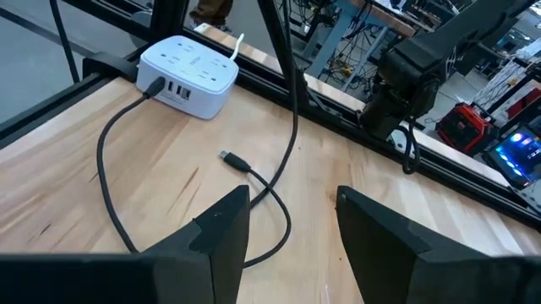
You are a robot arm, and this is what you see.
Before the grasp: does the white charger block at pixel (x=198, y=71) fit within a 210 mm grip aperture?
Yep

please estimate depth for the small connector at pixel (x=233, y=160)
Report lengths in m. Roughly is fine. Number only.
0.29

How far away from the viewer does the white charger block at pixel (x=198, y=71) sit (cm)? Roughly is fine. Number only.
31

